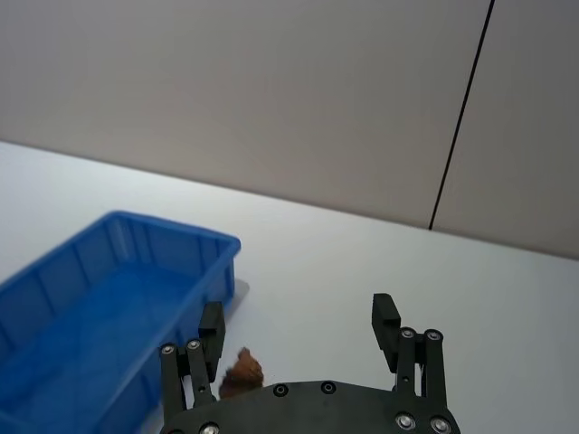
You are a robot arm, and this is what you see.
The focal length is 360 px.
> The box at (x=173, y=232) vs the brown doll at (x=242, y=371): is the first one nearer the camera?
no
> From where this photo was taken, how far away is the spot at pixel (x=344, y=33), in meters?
Roughly 0.466 m.
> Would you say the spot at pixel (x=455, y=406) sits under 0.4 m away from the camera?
yes
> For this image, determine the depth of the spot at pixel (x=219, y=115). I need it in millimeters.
Maybe 592 mm.
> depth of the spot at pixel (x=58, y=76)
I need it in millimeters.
Close to 673 mm.
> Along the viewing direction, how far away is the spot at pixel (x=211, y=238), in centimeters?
40.1 cm, roughly.
